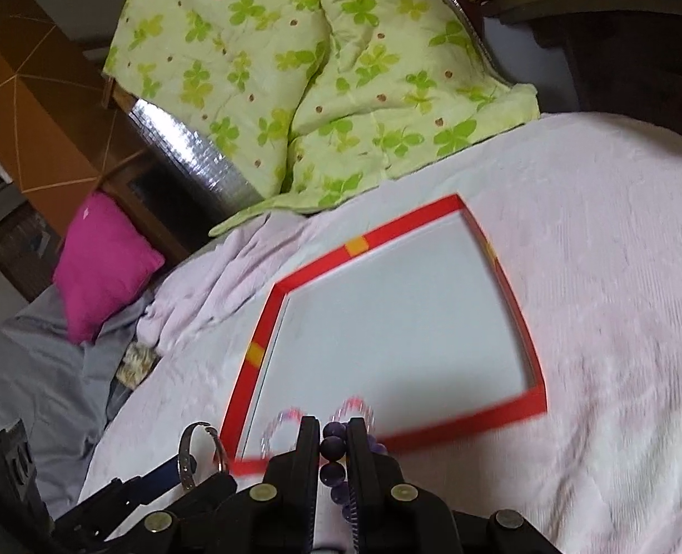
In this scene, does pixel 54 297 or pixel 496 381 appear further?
pixel 54 297

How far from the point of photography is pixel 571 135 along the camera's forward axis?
0.393 metres

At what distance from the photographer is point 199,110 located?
0.848 m

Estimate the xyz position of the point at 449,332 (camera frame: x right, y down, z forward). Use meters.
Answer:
(0.085, 0.041, 0.255)

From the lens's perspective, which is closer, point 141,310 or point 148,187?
point 141,310

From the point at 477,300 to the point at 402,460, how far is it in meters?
0.139

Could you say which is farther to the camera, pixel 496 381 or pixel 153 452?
pixel 153 452

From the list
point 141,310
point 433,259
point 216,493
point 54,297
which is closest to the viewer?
point 216,493

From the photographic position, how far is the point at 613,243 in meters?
0.224

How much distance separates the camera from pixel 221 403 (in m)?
0.377

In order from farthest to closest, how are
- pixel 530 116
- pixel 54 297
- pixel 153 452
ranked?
1. pixel 54 297
2. pixel 530 116
3. pixel 153 452

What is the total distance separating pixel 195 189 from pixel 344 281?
0.885 meters

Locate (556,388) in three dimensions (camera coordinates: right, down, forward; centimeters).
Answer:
(13.6, 6.3, 17.5)

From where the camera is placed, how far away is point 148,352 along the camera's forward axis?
0.687 meters

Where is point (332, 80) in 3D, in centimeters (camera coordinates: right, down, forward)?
(-1.6, -49.8, 75.7)

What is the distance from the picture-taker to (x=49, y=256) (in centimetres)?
323.2

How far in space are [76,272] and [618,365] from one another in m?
1.121

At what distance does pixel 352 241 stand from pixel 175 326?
1.523 feet

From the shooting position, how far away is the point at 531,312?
23.0 centimetres

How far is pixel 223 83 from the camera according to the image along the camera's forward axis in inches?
31.21

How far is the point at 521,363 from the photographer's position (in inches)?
7.79

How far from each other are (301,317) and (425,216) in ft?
0.609

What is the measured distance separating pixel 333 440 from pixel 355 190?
23.29 inches
